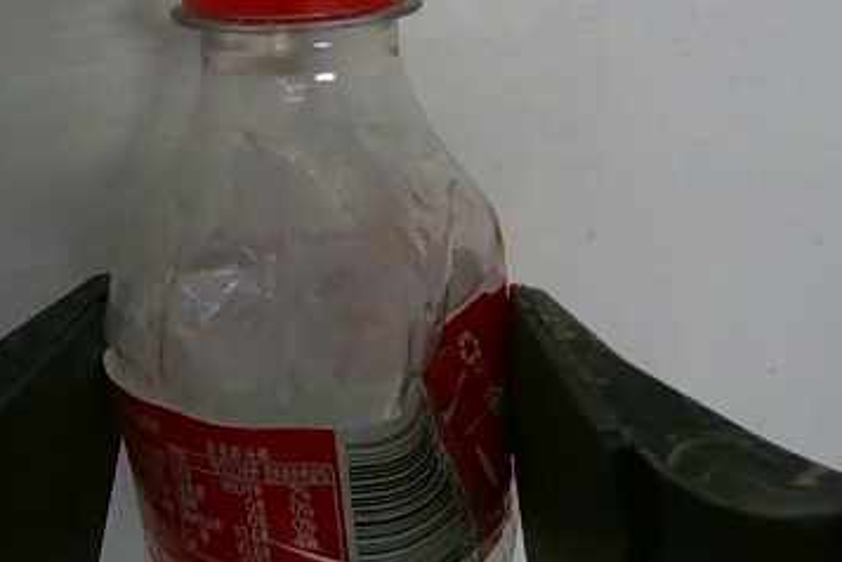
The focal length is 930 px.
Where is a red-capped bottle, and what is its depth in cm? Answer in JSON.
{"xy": [298, 305], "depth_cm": 10.7}
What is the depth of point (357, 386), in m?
0.107
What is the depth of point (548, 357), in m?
0.103
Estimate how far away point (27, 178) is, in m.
0.139
